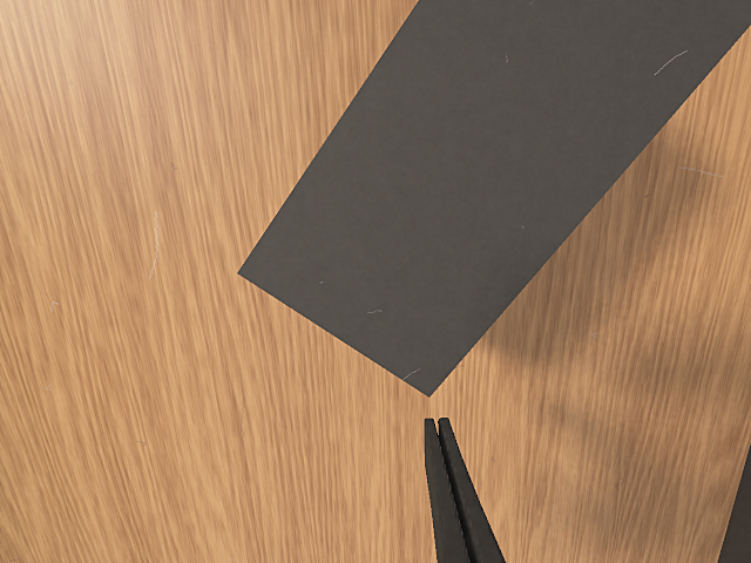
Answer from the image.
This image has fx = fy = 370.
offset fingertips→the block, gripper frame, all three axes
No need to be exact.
0.00 m to the right / 0.06 m up / 0.00 m back

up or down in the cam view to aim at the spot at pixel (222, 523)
down

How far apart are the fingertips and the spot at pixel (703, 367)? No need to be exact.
about 0.15 m

